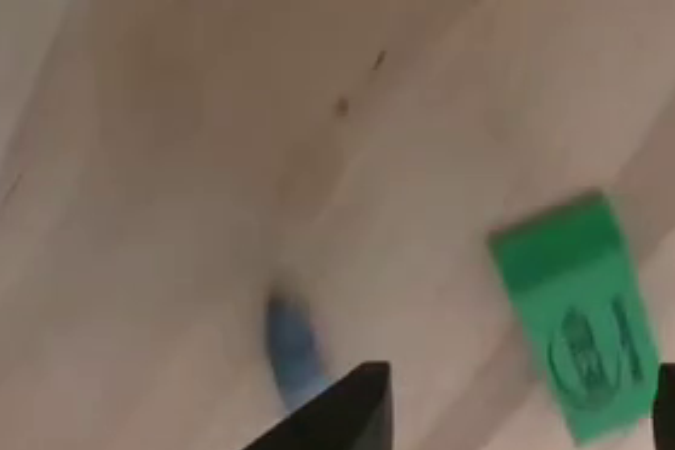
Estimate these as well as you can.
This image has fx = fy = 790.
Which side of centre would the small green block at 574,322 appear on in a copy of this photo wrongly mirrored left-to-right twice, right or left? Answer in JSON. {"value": "right"}
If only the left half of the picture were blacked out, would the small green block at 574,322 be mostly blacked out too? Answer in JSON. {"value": "no"}
